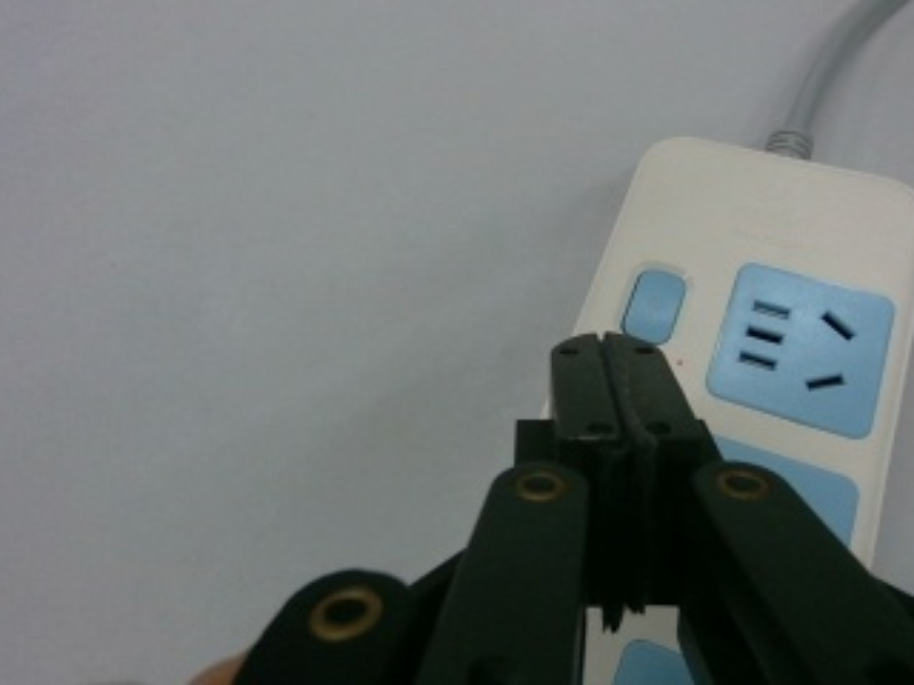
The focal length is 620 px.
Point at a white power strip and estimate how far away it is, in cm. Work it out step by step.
Position in the image: (758, 272)
Opposite edges: (584, 307), (903, 375)
Size in the image = √((903 − 584)² + (375 − 307)²) = 326 px
Physical size ≈ 7.0 cm
Depth = focal length × physical size / size in the image = 620 × 7.0 / 326 = 13.3 cm
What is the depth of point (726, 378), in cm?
13.4
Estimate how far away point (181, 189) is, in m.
0.215
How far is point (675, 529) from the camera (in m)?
0.080
